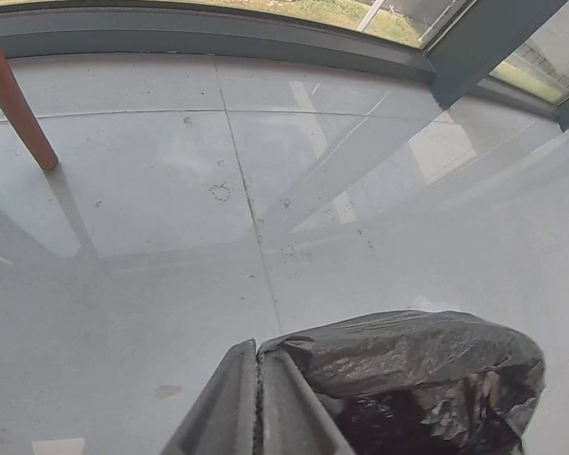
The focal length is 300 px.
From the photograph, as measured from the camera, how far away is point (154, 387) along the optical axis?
313 millimetres

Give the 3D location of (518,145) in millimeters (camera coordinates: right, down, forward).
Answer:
(916, -289, 991)

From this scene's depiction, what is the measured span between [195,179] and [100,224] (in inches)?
5.79

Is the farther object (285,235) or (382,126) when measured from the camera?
(382,126)

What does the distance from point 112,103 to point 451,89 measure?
841 mm

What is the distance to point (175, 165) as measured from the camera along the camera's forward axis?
1.346 ft

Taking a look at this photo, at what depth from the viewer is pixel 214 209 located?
0.414m

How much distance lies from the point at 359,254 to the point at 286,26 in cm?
47.2

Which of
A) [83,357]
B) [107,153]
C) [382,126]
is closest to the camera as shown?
[83,357]

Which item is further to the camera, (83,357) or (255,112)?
(255,112)

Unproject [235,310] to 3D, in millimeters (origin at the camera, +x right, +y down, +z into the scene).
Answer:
(-62, 108, 382)

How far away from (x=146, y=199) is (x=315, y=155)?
0.971 feet

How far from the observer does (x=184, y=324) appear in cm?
35.1

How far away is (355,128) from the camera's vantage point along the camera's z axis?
59.4 cm

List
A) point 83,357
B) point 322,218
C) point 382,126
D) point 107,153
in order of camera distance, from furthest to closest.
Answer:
point 382,126 > point 322,218 > point 107,153 > point 83,357

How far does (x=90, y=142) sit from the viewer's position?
14.36 inches

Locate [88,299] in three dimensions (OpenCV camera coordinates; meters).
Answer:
(-0.229, 0.091, 0.311)

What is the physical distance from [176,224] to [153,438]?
26.9cm

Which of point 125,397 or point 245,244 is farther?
point 245,244

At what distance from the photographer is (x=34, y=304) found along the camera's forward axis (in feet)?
0.917

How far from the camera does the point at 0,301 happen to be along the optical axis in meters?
0.261

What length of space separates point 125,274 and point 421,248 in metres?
0.502

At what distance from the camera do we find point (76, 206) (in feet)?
1.094
